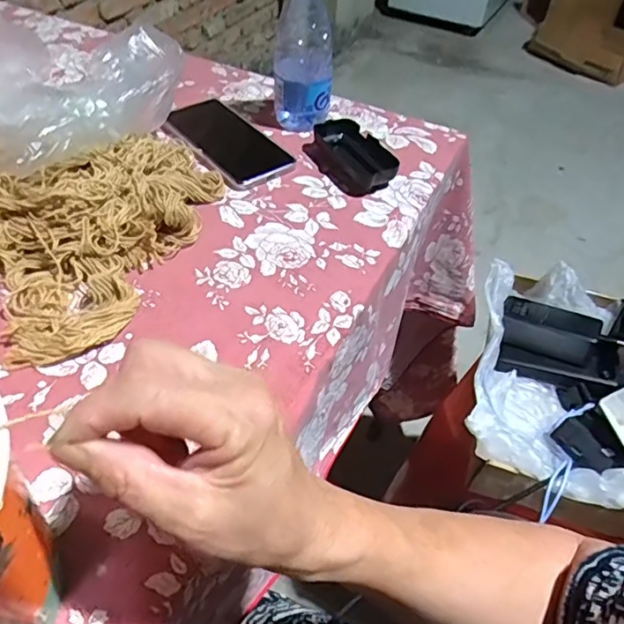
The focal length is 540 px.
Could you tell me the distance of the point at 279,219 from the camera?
52.3 cm

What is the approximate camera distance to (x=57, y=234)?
1.463 ft

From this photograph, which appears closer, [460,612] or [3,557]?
[3,557]

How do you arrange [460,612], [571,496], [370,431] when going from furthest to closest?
1. [370,431]
2. [571,496]
3. [460,612]

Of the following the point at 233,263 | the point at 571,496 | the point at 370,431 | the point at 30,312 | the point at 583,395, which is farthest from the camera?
the point at 370,431

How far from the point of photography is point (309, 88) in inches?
23.75

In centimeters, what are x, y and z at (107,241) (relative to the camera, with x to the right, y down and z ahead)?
(-17.2, -6.0, 45.0)

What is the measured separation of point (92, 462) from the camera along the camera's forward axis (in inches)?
8.07

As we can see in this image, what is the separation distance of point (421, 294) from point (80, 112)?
0.507m

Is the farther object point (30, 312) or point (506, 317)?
point (506, 317)

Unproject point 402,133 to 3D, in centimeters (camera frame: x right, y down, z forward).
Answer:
(10.9, -21.5, 64.6)

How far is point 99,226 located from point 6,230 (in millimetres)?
77

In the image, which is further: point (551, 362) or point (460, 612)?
point (551, 362)

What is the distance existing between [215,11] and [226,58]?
0.547 feet

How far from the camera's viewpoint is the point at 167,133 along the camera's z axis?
2.030 ft

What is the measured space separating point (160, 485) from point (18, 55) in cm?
54.3

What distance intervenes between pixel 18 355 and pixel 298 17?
0.424m

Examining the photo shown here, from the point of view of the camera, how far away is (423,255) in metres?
0.742

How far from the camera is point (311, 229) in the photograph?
1.691 feet

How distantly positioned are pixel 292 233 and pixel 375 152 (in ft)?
0.488

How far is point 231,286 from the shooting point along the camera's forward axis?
46.0 cm

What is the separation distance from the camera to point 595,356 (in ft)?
2.456

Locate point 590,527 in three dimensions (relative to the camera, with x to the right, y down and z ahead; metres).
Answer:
(0.319, 0.246, 0.613)
